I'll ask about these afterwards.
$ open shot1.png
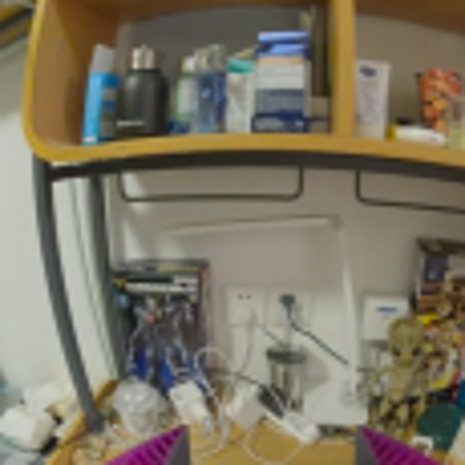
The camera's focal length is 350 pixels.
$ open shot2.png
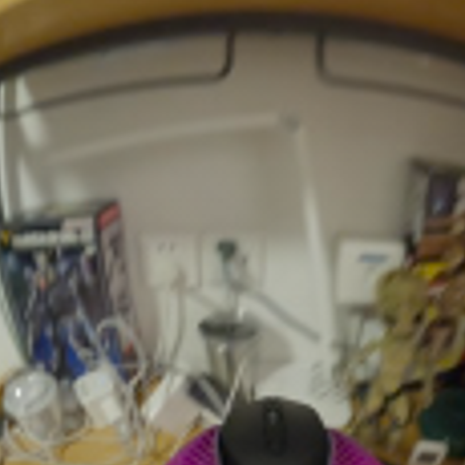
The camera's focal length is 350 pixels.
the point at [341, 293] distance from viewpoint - 18 inches
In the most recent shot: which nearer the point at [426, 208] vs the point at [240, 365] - the point at [426, 208]
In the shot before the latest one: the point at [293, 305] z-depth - 28 inches
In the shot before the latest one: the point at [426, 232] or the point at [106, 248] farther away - the point at [106, 248]
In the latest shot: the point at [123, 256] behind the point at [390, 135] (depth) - 3 inches
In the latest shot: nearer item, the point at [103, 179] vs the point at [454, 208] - the point at [454, 208]
